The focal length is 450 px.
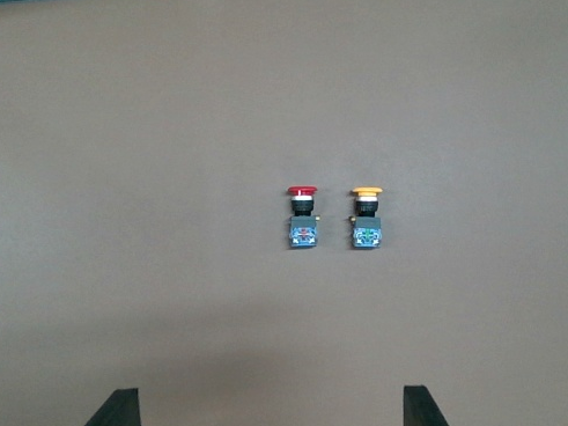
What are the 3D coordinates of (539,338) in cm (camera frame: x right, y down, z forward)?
(34.4, 16.9, 57.8)

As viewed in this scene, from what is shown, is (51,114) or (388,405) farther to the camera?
(51,114)

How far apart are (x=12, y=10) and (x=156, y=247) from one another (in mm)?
376

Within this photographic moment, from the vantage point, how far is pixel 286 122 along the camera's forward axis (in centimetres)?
60.6

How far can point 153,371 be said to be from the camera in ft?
1.94

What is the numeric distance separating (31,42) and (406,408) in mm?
681

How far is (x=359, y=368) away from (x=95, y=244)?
388 millimetres

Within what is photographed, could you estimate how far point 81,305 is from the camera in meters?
0.60

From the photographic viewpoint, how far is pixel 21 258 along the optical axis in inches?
23.84

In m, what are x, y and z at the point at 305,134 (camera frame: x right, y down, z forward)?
(0.030, -0.104, 0.605)

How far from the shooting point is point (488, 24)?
0.60 metres

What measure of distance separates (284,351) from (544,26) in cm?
56.4

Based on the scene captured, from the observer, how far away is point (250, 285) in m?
0.59

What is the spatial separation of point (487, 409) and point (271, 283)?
0.34 m

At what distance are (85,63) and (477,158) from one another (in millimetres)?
544

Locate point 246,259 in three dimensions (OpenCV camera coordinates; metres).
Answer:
(-0.049, 0.063, 0.597)

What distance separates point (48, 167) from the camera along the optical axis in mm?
612

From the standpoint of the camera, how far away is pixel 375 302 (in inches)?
23.16

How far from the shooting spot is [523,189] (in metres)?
0.59
